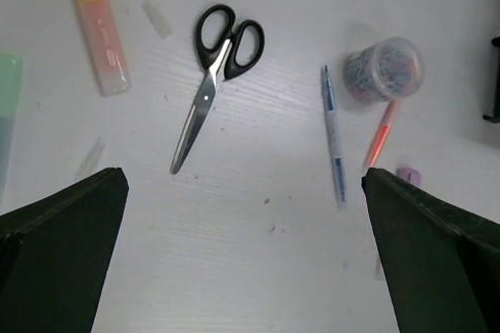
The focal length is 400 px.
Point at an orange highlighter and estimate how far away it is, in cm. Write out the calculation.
Position in the image: (97, 35)
Edge pixels: (81, 24), (112, 16)
Size in pixels = sqrt((112 - 81)^2 + (24 - 16)^2) = 32 px
True size: about 2.6 cm
Depth = focal length * true size / size in pixels = 400 * 2.6 / 32 = 32.5 cm
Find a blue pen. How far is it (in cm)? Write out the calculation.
Position in the image: (332, 132)
Edge pixels: (324, 65), (342, 205)
Size in pixels = sqrt((342 - 324)^2 + (205 - 65)^2) = 141 px
True size: about 14.2 cm
Depth = focal length * true size / size in pixels = 400 * 14.2 / 141 = 40.3 cm
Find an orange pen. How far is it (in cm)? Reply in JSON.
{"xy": [380, 132], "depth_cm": 42.5}
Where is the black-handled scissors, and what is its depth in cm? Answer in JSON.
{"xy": [213, 75], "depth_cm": 35.7}
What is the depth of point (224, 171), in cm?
35.9
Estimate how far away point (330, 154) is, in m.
0.402
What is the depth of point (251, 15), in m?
0.379
